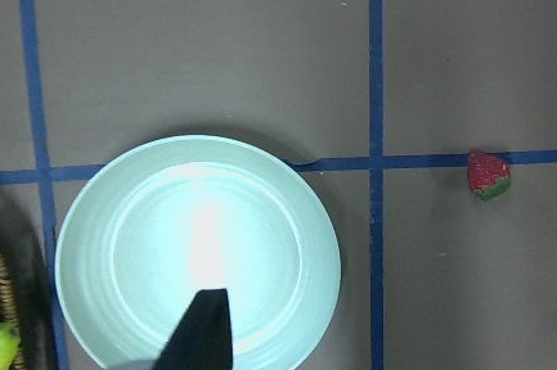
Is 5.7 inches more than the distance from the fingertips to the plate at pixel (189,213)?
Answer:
no
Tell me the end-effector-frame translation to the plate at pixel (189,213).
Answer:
left 5.7 inches, down 2.3 inches, forward 10.5 inches
